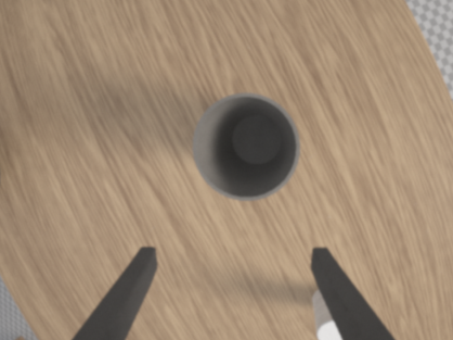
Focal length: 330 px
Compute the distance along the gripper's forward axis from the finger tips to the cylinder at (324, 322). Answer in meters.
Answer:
approx. 0.088 meters
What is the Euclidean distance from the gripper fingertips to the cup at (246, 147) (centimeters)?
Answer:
approx. 19.2 centimeters
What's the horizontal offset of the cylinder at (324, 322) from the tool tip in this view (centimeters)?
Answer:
9.0 centimeters to the right
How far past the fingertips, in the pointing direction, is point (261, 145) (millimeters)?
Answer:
approx. 188 millimeters
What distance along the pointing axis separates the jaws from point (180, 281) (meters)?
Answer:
approx. 0.184 meters
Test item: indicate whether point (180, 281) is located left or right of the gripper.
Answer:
left
